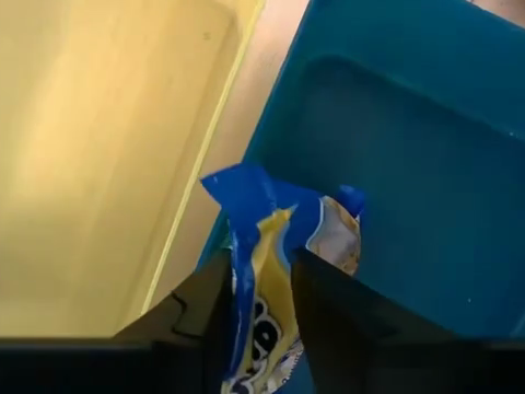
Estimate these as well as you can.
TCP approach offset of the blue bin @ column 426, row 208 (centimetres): 8
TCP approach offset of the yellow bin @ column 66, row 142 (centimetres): 9
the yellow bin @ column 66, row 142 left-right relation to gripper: left
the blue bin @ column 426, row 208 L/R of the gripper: right
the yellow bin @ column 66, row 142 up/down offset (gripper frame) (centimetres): 2 up
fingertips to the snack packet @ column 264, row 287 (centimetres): 2
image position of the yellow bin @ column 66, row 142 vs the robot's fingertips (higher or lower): higher
